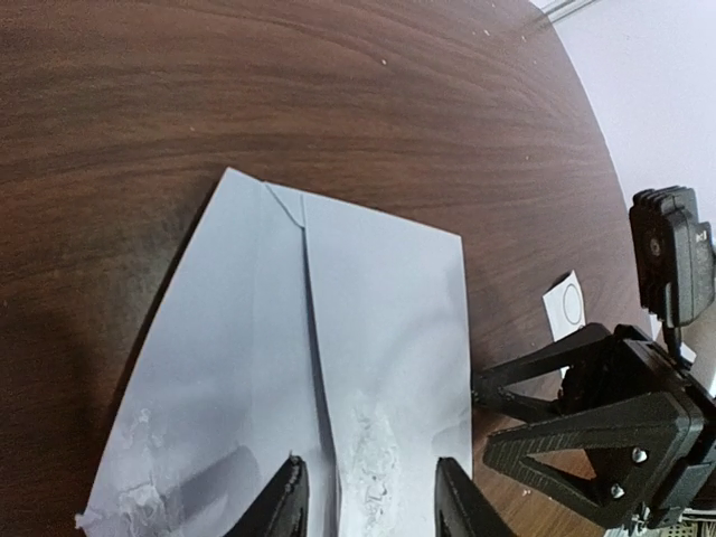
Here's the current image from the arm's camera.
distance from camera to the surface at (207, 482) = 9.9 centimetres
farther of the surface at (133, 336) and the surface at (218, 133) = the surface at (218, 133)
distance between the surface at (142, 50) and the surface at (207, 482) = 15.5 centimetres
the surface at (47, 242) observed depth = 8.4 centimetres
